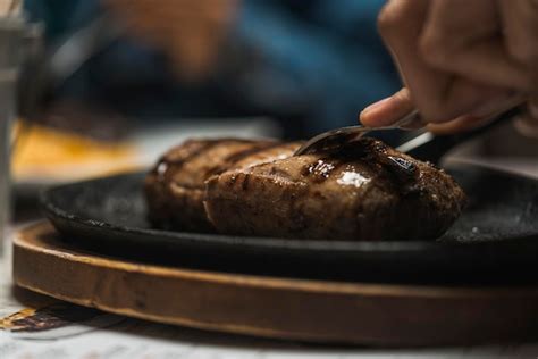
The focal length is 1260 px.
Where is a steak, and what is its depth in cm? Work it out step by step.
Location: (337, 197)
Endpoints: (169, 199), (464, 197)
Size in pixels = √((464 − 169)² + (199 − 197)²) = 295 px
Real size ≈ 11.9 cm
Depth = focal length × real size ÷ size in pixels = 1260 × 11.9 ÷ 295 = 50.8 cm
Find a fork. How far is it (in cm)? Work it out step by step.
Location: (400, 124)
Endpoints: (293, 153), (524, 99)
Size in pixels = √((524 − 293)² + (153 − 99)²) = 237 px
Real size ≈ 10.2 cm
Depth = focal length × real size ÷ size in pixels = 1260 × 10.2 ÷ 237 = 54.2 cm
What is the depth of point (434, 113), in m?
0.473
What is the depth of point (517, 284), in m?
0.466
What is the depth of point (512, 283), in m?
0.465
